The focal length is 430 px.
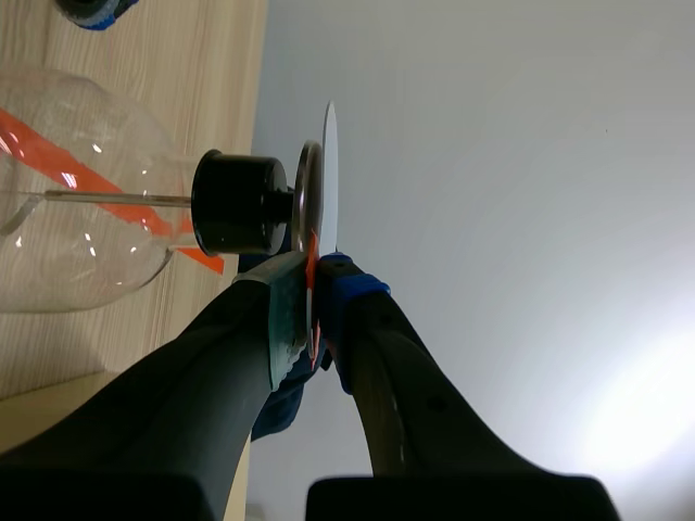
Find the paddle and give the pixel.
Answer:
(329,173)

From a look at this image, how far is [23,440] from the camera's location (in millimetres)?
195

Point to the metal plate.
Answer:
(306,195)

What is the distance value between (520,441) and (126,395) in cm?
164.2

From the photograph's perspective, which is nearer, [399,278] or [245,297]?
[245,297]

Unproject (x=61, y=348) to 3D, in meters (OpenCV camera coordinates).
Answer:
(-0.179, 0.056, 0.256)

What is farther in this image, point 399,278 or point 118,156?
point 399,278

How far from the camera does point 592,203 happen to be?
3.344ft

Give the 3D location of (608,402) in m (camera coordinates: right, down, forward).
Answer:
(0.822, 0.467, 1.356)

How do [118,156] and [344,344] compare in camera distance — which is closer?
[344,344]

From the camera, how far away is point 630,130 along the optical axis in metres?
0.933

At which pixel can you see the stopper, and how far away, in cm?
(239, 202), 14.3 cm

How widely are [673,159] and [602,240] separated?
236 mm

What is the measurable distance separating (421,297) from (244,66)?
77.1 centimetres

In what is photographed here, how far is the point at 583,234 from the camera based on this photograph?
1061 millimetres

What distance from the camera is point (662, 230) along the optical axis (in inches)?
41.20

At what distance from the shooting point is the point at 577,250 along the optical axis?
108.1cm

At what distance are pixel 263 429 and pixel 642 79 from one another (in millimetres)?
1023

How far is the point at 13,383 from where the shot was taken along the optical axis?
219mm

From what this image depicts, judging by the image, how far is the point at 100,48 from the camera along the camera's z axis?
0.912ft
